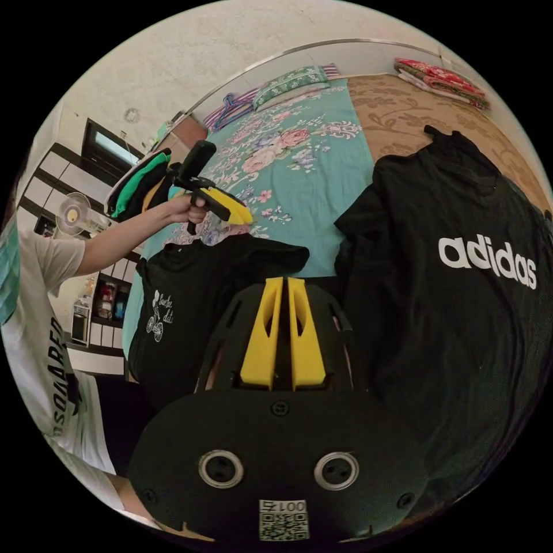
distance from camera to the point at (415, 295), in millimetres? Digits only.
Answer:
149
Report the point-to-point distance between the point at (209, 243) and the point at (158, 269). (Unit: millimetres) Digits only.
Answer:
365
which is nearer, the point at (158, 269) or the point at (367, 279)
Answer:
point at (367, 279)
Between the point at (307, 271) and the point at (209, 243), which is nearer the lens?
Answer:
point at (307, 271)
How far away does the point at (258, 233) sit from the point where this was shot, in millimetres? Digits only.
Answer:
410
